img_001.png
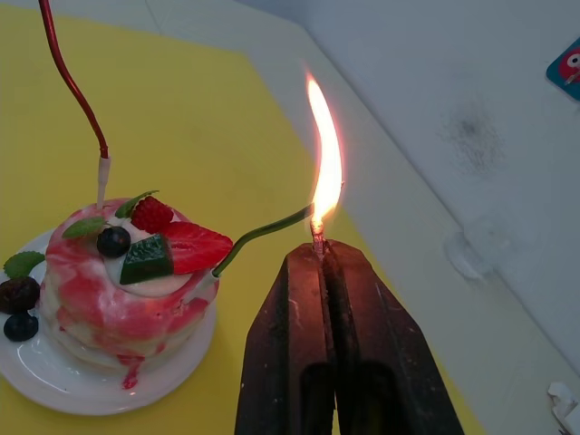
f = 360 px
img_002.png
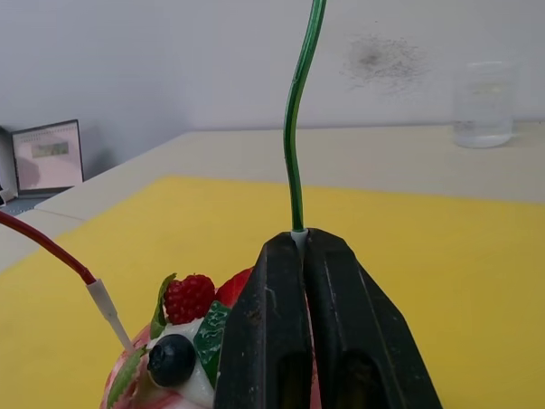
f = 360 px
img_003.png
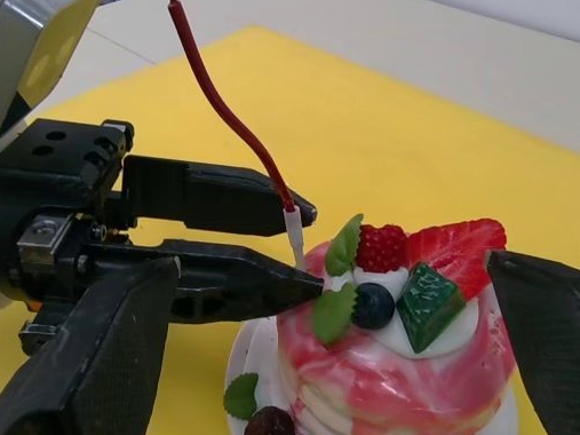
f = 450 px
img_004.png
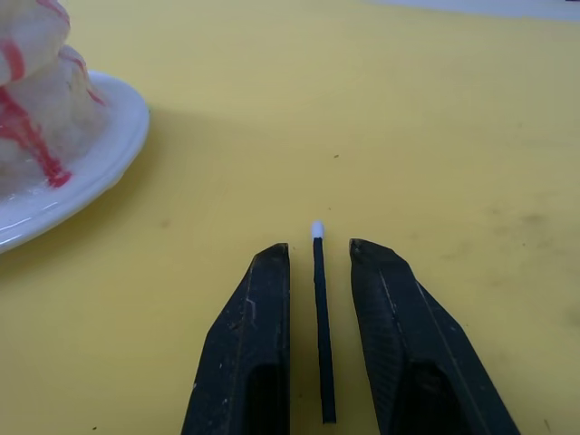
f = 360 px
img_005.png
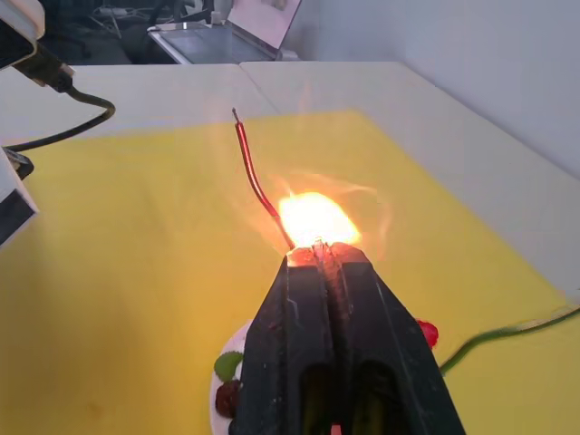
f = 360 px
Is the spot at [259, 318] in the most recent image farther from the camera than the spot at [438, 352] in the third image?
No.

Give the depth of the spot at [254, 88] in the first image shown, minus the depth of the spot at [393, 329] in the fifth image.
0.435 m.

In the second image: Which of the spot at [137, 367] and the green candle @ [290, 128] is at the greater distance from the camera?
The spot at [137, 367].

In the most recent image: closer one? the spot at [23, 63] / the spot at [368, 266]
The spot at [368, 266].

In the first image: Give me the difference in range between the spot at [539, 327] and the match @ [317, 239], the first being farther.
0.441 m.

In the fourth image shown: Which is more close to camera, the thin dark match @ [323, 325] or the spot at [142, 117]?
The thin dark match @ [323, 325].

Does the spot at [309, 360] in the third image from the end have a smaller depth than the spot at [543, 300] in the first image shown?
Yes.

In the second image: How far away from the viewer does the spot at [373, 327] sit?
0.062 m.

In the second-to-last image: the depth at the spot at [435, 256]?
0.098 m.

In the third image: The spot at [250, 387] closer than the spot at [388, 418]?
No.

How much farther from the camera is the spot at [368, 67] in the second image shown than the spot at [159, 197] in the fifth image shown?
0.267 m.

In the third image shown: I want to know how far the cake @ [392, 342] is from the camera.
0.132 m.

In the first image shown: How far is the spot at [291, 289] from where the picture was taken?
0.071 m.

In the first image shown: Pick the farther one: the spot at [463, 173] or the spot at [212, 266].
The spot at [463, 173].

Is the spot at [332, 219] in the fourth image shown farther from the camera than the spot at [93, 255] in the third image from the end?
No.

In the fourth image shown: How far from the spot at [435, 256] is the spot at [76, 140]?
0.112 m.

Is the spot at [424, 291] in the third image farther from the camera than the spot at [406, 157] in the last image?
No.

